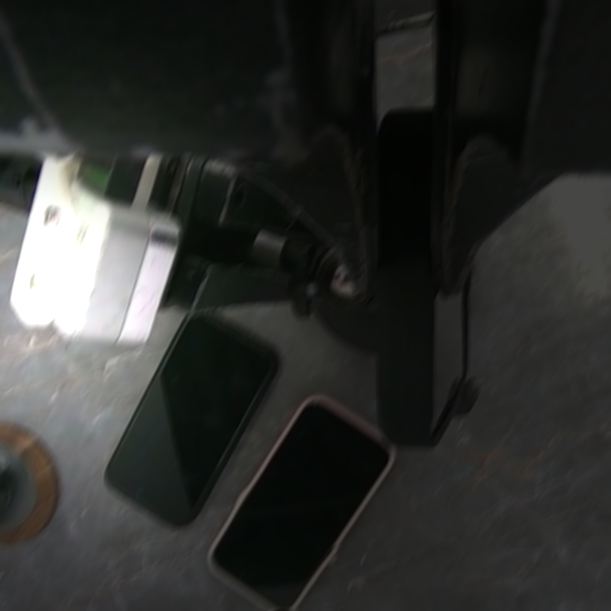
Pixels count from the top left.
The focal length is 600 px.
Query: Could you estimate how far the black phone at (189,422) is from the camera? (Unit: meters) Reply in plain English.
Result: The scene depth at the black phone at (189,422) is 0.426 metres.
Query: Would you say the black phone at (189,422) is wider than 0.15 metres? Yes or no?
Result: no
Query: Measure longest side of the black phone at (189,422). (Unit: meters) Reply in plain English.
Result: The longest visible dimension of the black phone at (189,422) is 0.151 metres.
